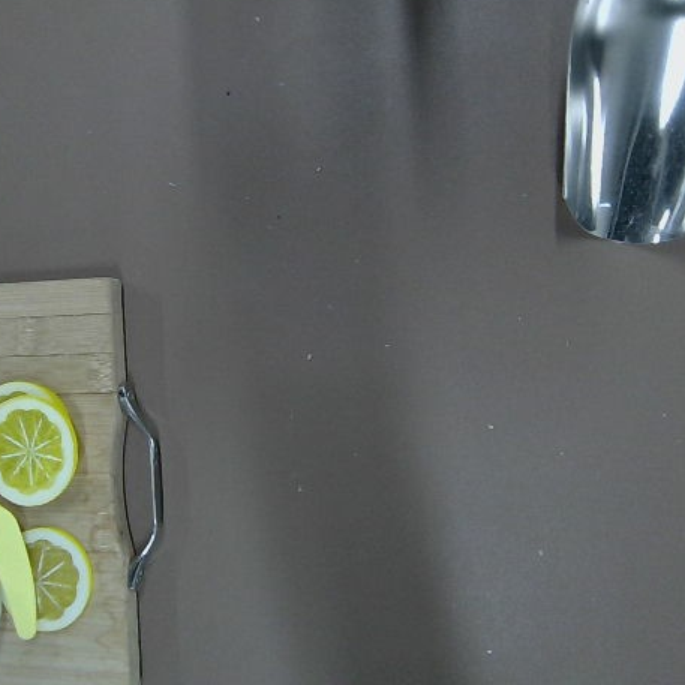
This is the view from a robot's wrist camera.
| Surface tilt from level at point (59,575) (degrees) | 1 |
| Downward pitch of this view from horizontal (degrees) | 83 |
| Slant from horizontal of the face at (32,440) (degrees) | 0 |
